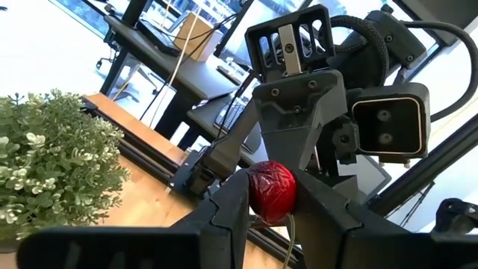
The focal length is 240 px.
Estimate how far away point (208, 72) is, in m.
1.07
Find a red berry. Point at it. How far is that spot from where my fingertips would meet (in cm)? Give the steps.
Where the fingertips would meet: at (263, 179), depth ≈ 11.0 cm
Red berry: at (271, 178), depth ≈ 9.8 cm
Ahead = object depth − fingertip depth = 9.8 − 11.0 = -1.2 cm
Right of the fingertips ≈ 0.2 cm
Down from the fingertips ≈ -0.3 cm
Distance = √(ahead² + right² + down²) = √((-1.2)² + 0.2² + (-0.3)²) = 1.3 cm
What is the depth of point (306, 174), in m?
0.09
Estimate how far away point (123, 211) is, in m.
0.46
